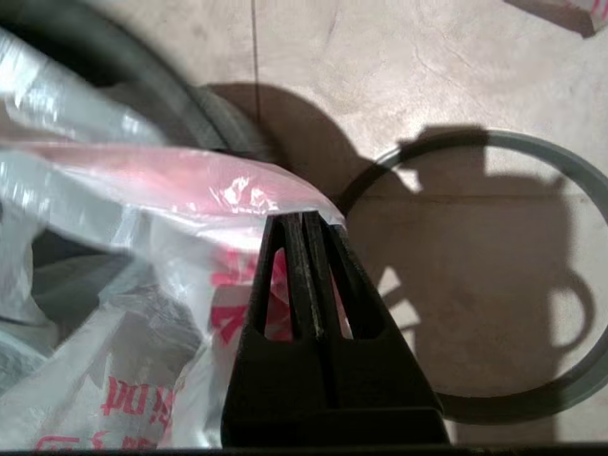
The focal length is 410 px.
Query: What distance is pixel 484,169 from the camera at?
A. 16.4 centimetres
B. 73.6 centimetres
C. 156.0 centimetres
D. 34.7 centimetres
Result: D
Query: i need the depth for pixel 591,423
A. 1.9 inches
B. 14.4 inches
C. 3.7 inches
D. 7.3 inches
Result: B
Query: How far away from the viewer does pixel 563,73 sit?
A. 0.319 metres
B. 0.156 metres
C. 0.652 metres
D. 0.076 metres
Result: A
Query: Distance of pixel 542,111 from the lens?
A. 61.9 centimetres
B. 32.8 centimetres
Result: B
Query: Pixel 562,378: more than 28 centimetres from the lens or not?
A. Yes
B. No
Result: A
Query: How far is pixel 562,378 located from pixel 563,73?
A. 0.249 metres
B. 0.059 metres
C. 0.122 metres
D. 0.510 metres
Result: A
